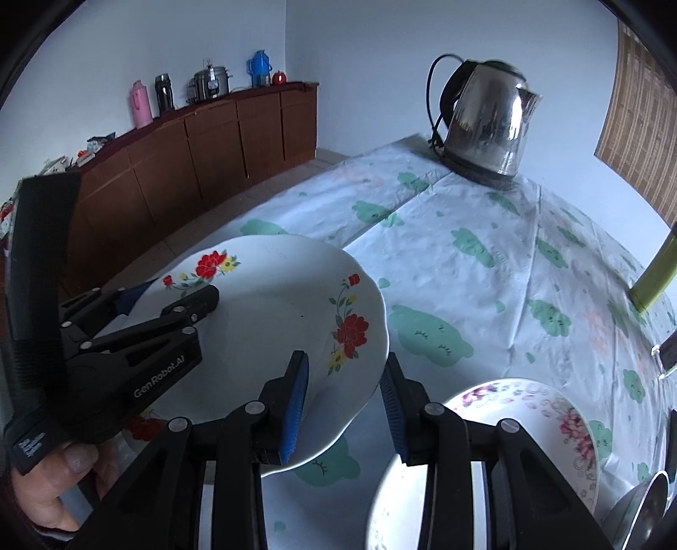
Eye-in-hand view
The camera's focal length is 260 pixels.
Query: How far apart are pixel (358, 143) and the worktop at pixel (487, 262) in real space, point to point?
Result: 2.058 m
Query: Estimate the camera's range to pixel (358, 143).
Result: 1.926 m
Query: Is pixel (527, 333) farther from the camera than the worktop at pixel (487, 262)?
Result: no
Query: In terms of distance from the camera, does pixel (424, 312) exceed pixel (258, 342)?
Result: yes
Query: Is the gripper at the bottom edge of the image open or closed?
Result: The gripper is open.
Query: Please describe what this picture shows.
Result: The picture shows black grippers, one of them hand-held, at a white dish with red flowers above a table covered with a patterned cloth, with another floral plate and a metal kettle on the table and a row of brown cabinets in the background.
